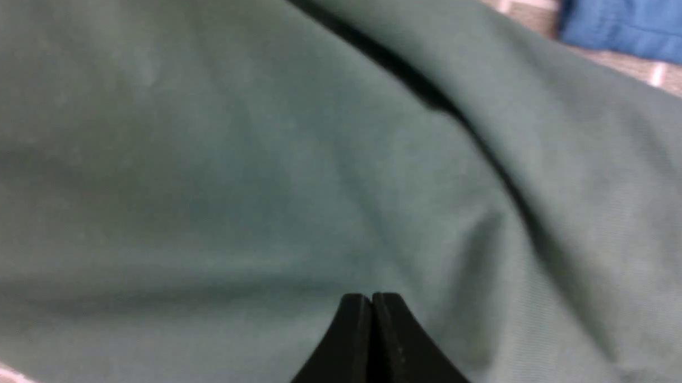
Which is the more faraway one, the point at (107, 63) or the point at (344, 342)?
point at (107, 63)
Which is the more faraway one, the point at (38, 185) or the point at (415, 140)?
point at (38, 185)
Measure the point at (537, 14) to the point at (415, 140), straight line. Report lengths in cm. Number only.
5.2
